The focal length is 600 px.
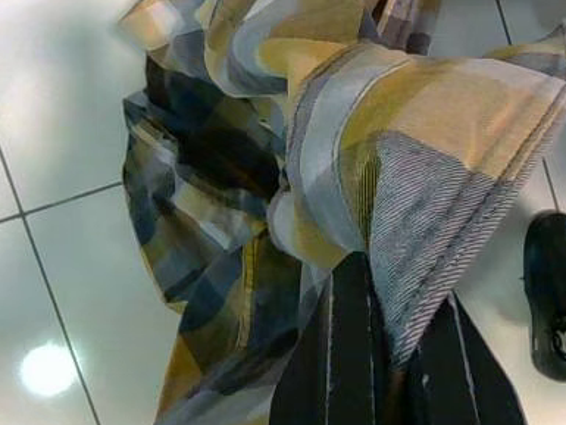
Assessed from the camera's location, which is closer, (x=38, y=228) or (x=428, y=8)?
(x=428, y=8)

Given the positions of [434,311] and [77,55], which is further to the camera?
[77,55]

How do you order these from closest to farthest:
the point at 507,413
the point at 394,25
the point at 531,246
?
1. the point at 507,413
2. the point at 394,25
3. the point at 531,246

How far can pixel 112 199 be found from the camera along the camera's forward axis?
2.257 feet

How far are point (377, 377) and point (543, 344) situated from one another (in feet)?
2.173

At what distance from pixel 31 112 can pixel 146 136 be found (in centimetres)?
14.6

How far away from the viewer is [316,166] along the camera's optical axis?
0.407 ft

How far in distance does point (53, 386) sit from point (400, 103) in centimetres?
70.2

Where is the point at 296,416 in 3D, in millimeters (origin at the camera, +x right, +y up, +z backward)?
(2, -25, -72)

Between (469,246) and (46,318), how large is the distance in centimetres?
69.6

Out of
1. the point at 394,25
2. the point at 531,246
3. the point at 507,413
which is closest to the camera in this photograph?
the point at 507,413

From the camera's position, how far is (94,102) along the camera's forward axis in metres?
0.679

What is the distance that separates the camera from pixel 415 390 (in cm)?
7.3

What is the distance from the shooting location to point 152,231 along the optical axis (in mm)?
647

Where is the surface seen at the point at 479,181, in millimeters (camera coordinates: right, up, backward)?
(26, 4, -76)

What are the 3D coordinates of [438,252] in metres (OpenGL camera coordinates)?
(0.020, -0.005, -0.077)

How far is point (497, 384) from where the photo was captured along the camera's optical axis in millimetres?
72

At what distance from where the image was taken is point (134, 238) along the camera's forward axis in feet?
2.263

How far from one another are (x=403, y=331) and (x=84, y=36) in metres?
0.674

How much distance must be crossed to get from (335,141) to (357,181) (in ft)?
0.047

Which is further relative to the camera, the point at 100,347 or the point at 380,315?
the point at 100,347

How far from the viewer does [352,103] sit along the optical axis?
107 millimetres

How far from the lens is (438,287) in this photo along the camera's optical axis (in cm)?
7.6
